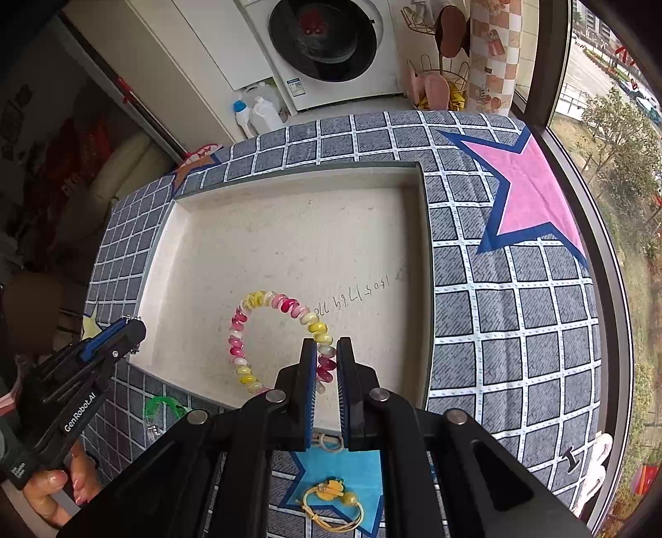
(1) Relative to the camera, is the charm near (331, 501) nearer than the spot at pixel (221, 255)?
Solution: Yes.
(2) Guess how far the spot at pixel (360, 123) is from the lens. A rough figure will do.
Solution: 26 cm.
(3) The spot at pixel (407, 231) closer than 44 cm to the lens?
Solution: Yes.
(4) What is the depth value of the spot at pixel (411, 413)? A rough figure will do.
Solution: 6 cm.
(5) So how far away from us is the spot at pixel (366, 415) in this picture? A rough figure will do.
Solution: 7 cm.
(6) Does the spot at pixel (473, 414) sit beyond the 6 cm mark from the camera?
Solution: Yes.
